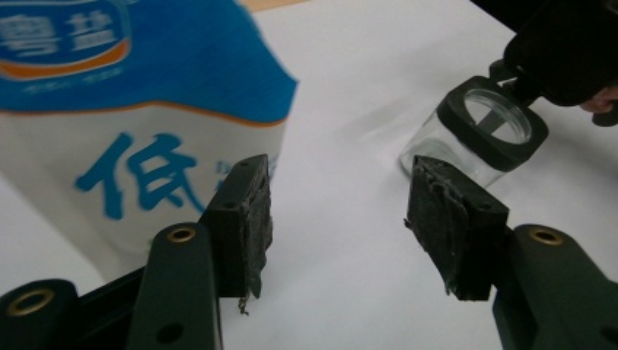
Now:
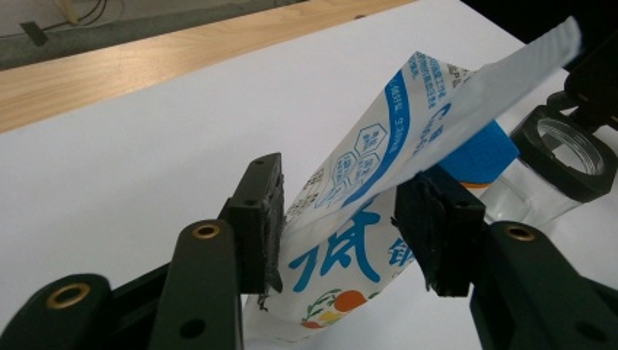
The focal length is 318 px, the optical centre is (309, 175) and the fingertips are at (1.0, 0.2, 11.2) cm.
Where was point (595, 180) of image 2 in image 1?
[515, 147]
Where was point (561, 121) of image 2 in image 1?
[496, 92]
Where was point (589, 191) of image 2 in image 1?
[507, 160]
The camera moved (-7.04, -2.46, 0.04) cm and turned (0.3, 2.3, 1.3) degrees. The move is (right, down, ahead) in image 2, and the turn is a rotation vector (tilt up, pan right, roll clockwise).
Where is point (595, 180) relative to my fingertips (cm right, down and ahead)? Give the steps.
Match in image 1: (515, 147)
Lens distortion: small
With the camera's turn undone = (515, 147) rotated by (-0.3, -2.3, -1.3) degrees = (497, 145)
Shift in x = 497 - 595 = -98 px
Pixels from centre = 497 - 309 = 188 px
Depth = (focal length * move right - pixels from centre * move ahead) / shift = (318 * (-7.04) - 188 * 0.04) / (-98) = (-2238.72 - 7.52) / (-98) = -2246.24 / (-98) = 22.9 cm
Right of the camera: about 20.9 cm
Down from the camera: about 0.4 cm
Offset = (right, down, depth) - fingertips = (20.9, 0.4, 22.9) - (1.0, 0.2, 11.2) = (19.9, 0.2, 11.7) cm
Between the fingers? no
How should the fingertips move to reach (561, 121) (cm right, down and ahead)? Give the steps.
Match in image 1: (496, 92)
Lens distortion: small
With the camera's turn undone = (496, 92) rotated by (-0.3, -2.3, -1.3) degrees = (477, 92)
Shift in x = 477 - 561 = -84 px
Pixels from centre = 477 - 309 = 168 px
Depth = (focal length * move right - pixels from centre * move ahead) / shift = (318 * (-7.04) - 168 * 0.04) / (-84) = (-2238.72 - 6.72) / (-84) = -2245.44 / (-84) = 26.7 cm
Right of the camera: about 21.5 cm
Down from the camera: about -4.6 cm
Offset = (right, down, depth) - fingertips = (21.5, -4.6, 26.7) - (1.0, 0.2, 11.2) = (20.5, -4.8, 15.5) cm
Between the fingers? no
